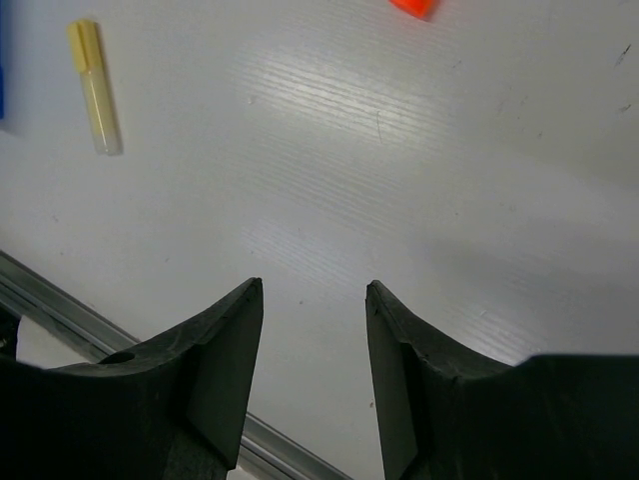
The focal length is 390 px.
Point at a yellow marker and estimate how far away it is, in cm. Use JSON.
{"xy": [93, 87], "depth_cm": 35.4}
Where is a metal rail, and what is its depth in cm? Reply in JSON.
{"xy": [60, 311], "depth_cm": 46.9}
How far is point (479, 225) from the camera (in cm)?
26.0
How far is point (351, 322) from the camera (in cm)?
31.3
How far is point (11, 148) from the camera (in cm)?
43.7
